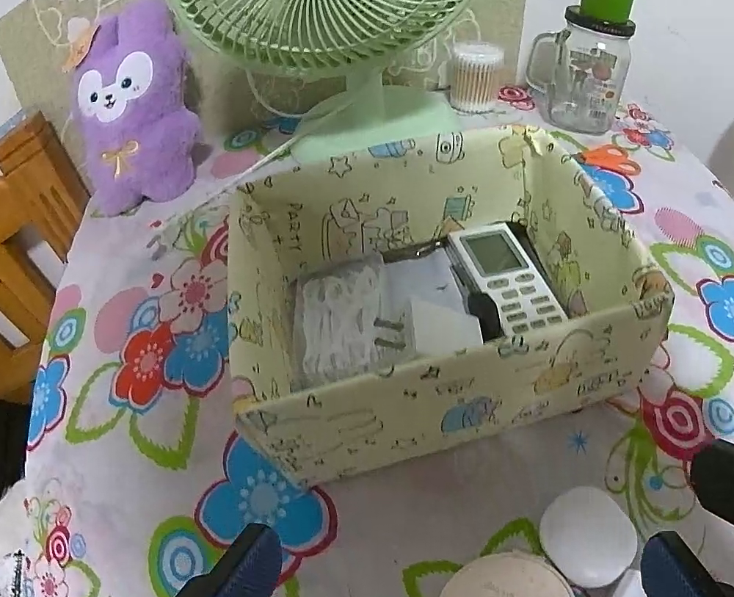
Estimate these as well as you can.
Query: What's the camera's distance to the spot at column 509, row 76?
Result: The spot at column 509, row 76 has a depth from the camera of 52.2 centimeters.
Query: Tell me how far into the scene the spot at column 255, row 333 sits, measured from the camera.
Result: The scene depth at the spot at column 255, row 333 is 19.8 centimeters.
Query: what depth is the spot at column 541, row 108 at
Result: The spot at column 541, row 108 is at a depth of 47.4 centimeters.
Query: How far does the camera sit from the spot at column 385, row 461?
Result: The spot at column 385, row 461 is at a depth of 22.1 centimeters.
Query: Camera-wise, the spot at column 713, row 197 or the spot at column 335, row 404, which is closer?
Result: Between the spot at column 713, row 197 and the spot at column 335, row 404, the one that comes first in depth is the spot at column 335, row 404.
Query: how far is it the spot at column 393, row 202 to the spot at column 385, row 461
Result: From the spot at column 393, row 202 to the spot at column 385, row 461 it is 15.8 centimeters.
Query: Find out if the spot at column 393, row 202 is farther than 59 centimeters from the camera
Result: nope
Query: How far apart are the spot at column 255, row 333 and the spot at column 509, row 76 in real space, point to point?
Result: Going straight from the spot at column 255, row 333 to the spot at column 509, row 76 covers 50.0 centimeters.
